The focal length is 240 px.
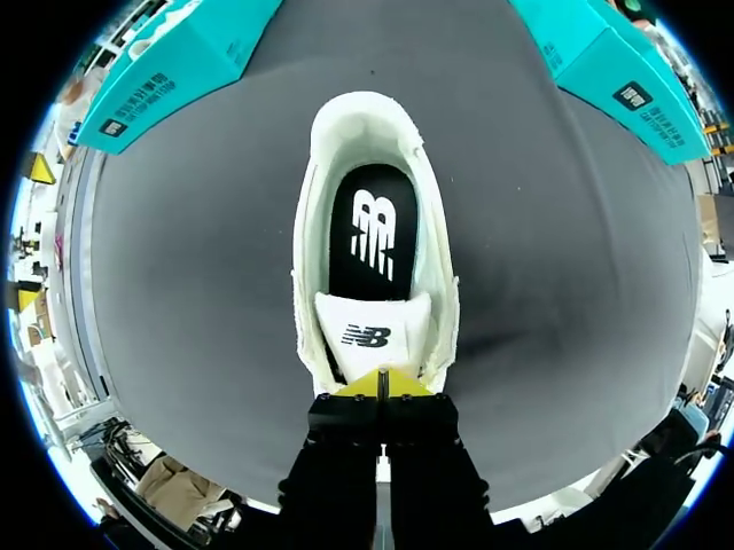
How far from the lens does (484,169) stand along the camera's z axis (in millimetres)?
188

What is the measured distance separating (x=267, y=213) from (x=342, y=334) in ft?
0.50

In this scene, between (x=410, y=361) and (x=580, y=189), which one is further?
(x=580, y=189)

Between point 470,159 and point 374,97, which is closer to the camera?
point 374,97

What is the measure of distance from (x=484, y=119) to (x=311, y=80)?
0.18 meters

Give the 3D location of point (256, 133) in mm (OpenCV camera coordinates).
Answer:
(-134, -154, 189)

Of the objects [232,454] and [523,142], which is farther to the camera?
[232,454]

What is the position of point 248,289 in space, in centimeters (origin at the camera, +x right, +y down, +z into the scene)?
(-13.2, 0.7, 20.6)

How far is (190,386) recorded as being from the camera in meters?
0.22

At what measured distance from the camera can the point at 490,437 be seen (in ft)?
0.71

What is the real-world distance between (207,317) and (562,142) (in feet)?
1.45

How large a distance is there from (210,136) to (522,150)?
1.131 feet

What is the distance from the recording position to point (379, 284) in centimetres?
16.1

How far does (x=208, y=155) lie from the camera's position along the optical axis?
19.2cm

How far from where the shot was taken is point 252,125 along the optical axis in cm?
18.8

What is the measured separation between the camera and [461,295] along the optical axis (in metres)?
0.20

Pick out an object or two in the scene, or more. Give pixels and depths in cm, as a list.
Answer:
- white tongue (369, 335): 10.9 cm

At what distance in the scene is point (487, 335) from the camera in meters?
0.20
